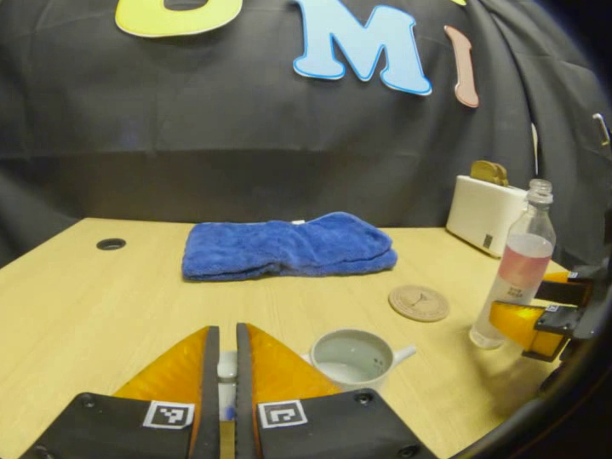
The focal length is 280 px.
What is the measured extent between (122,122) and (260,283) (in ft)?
1.546

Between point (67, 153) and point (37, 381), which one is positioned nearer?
point (37, 381)

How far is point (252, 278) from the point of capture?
0.392 metres

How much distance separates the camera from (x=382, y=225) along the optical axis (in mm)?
718

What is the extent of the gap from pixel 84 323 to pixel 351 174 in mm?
612

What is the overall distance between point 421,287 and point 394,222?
1.155ft

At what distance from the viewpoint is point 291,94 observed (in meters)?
0.528

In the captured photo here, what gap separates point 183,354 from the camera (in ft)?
0.327

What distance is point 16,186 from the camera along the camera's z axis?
0.373 metres

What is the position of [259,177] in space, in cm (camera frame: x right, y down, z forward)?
(-9.9, -12.8, 57.6)

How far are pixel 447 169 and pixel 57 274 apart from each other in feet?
3.051

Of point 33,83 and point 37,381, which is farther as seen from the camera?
point 33,83

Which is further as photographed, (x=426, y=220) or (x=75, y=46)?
(x=426, y=220)

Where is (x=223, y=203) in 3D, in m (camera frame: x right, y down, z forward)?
(-0.181, -0.066, 0.578)

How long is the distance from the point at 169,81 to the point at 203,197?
305 mm

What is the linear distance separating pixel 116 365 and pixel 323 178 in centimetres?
56.2

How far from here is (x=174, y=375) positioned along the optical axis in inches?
3.24

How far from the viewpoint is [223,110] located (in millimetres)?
499

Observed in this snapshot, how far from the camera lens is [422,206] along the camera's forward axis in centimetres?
72.9

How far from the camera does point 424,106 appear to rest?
0.621 meters

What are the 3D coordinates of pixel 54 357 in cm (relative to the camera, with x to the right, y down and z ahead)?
(-22.0, 15.1, 14.7)
